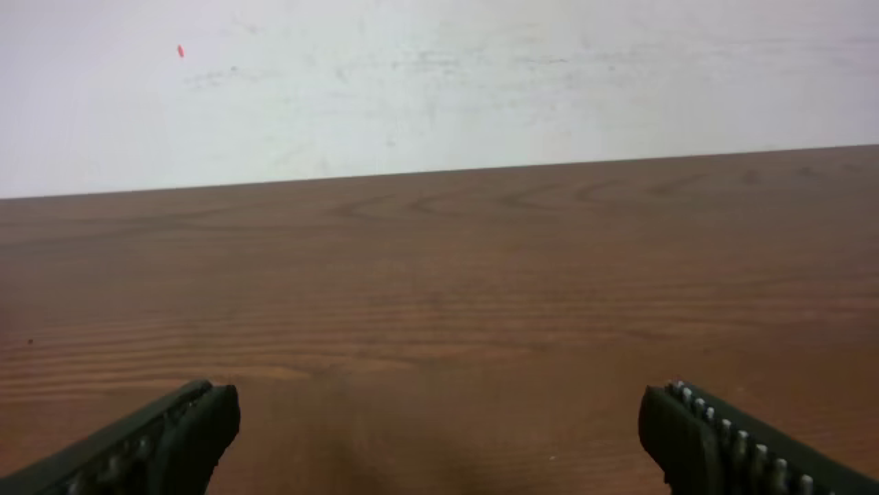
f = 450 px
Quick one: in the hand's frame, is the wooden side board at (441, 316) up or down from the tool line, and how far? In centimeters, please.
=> Down: 13.9 centimeters.
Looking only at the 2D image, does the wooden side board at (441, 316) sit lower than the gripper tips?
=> No.
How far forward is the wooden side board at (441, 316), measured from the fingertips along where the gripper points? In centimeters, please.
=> Approx. 23.3 centimeters.
